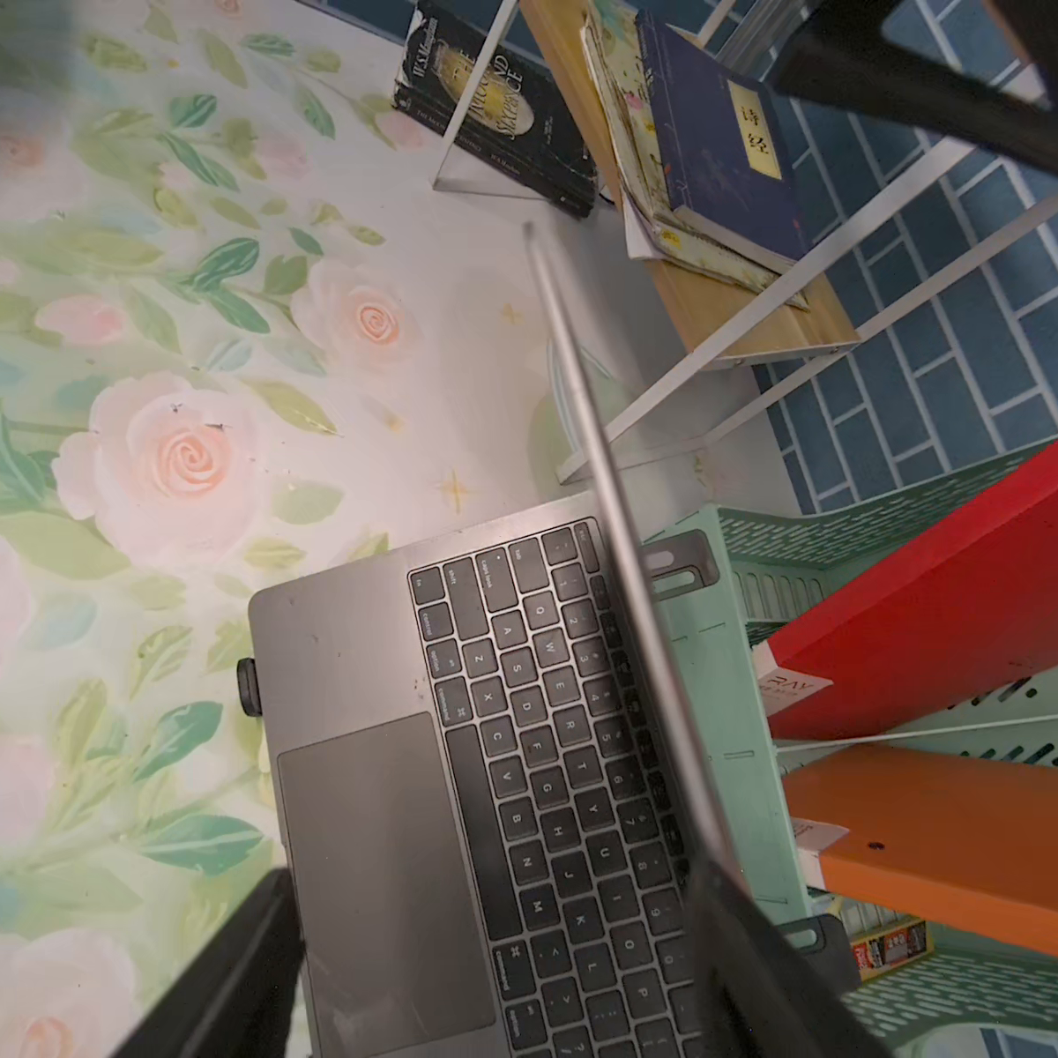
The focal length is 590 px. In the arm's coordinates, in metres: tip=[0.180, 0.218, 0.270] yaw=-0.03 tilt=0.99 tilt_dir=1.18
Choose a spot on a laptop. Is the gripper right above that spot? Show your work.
Laptop: at (495, 795)
Spot straight below the gripper: (239, 855)
Offset right in the image ≈ 0.103 m
Offset up in the image ≈ 0.025 m
Image right, in the arm's axes = (cos(yaw), sin(yaw)) = (cos(-0.03), sin(-0.03)) = (1.000, -0.030)
Image up, in the arm's axes = (-sin(yaw), cos(yaw)) = (0.030, 1.000)
Move = offset right × image right + offset up × image up = 0.103 × (1.000, -0.030) + 0.025 × (0.030, 1.000) = (0.104, 0.022) m
Goal = tip + move = (0.180, 0.218) + (0.104, 0.022) = (0.284, 0.240) m
Distance to move = √(0.104² + 0.022²) = 0.106 m
Lined up (within 0.02 m)? 0.106 ≥ 0.02, so no
